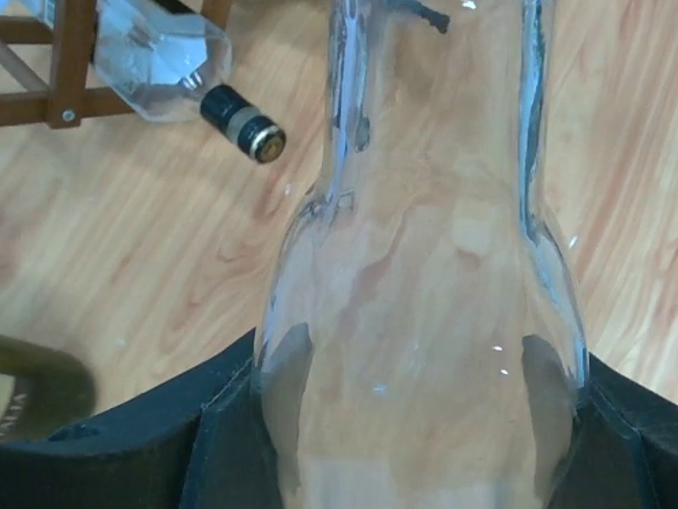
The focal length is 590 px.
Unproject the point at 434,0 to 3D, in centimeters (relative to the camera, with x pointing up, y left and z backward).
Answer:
(3.5, -1.3, -8.1)

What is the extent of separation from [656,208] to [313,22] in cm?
32.4

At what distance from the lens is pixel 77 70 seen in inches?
15.99

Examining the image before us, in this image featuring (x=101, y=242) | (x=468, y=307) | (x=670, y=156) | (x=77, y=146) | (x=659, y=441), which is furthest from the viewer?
(x=77, y=146)

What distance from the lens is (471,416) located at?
0.308 ft

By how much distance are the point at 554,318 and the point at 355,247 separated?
0.120ft

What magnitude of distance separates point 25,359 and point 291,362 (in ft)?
1.101

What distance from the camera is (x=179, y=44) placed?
0.411 m

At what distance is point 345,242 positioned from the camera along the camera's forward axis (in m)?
0.096

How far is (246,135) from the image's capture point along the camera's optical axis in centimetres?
38.6

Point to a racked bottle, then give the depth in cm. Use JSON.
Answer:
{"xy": [173, 59], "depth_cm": 41.1}

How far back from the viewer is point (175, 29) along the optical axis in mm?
414

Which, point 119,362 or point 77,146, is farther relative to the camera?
point 77,146

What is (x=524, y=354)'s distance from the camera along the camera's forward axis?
0.095 m

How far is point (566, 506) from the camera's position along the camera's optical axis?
0.099 metres

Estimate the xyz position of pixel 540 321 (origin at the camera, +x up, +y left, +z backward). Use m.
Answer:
(-0.011, -0.034, -0.096)

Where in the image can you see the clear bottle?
(419,264)

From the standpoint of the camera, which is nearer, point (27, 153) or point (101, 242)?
point (101, 242)

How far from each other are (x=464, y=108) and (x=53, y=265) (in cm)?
47.1
